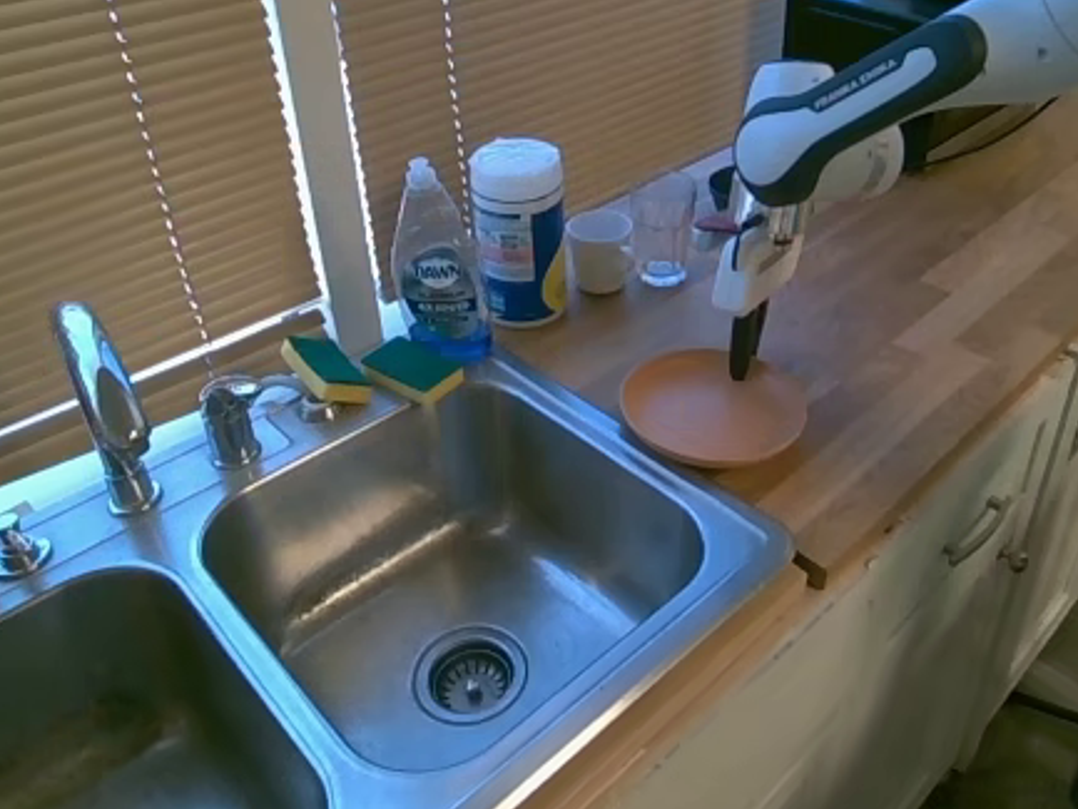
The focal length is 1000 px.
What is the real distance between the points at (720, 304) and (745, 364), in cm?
12.0
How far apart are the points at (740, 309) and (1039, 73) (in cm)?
36.1
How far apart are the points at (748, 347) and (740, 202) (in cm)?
16.2
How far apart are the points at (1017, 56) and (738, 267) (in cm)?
33.4
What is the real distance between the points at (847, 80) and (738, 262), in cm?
22.8
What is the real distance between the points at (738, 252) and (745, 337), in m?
0.131
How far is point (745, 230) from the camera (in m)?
0.996
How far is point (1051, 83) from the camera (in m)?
0.786
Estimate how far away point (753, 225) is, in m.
1.015
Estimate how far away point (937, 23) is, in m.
0.794
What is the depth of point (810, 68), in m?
0.995
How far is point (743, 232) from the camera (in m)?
0.996
